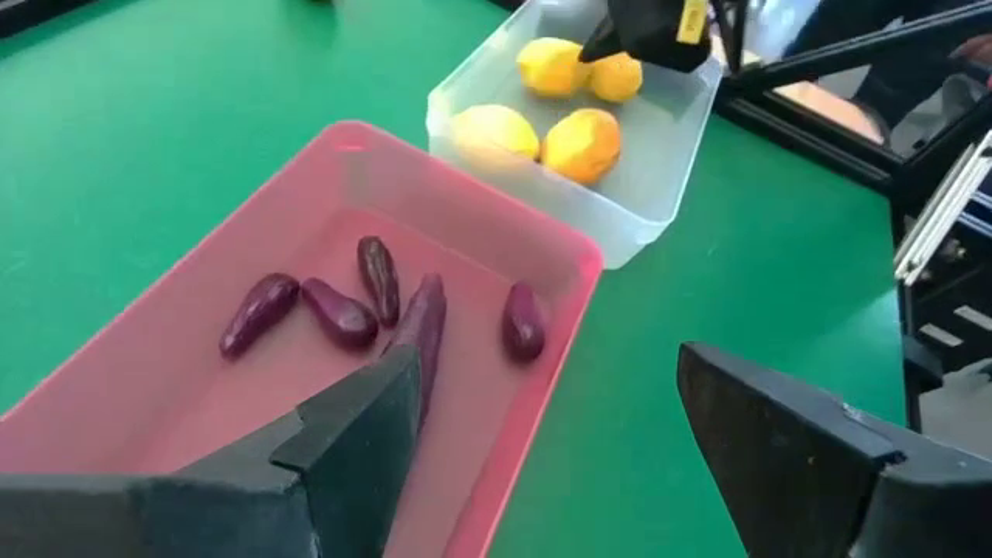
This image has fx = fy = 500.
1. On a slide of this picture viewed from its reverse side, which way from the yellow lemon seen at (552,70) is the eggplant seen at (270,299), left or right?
right
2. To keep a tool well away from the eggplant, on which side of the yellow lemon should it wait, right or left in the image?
right
